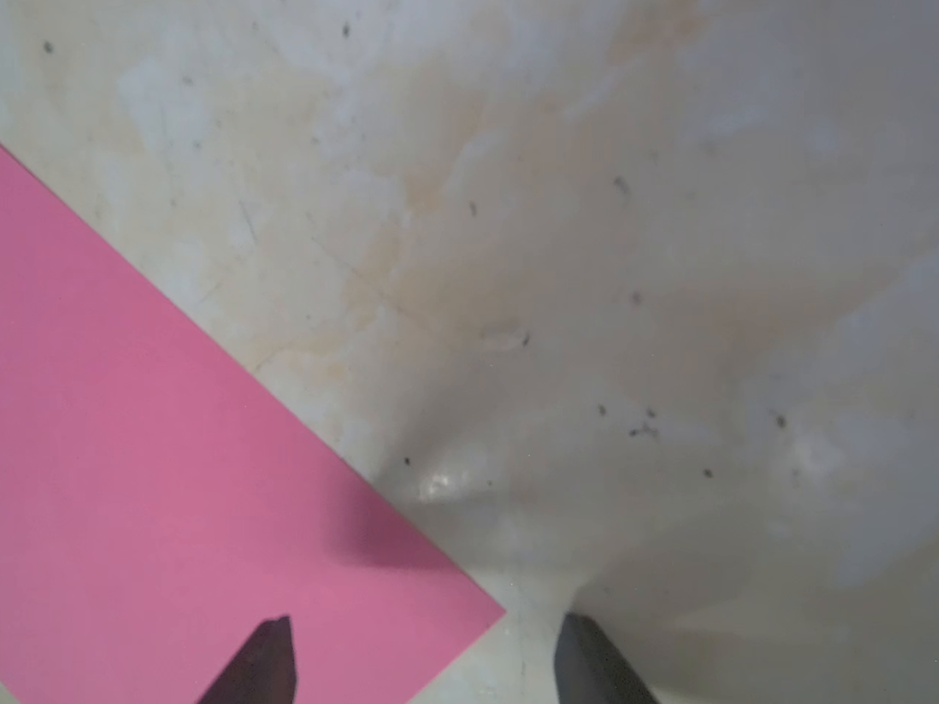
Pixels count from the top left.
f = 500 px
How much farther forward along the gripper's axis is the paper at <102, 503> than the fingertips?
Roughly 40 millimeters.
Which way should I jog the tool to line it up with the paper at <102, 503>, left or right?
From what I can see, left.
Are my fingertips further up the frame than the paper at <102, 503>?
No.
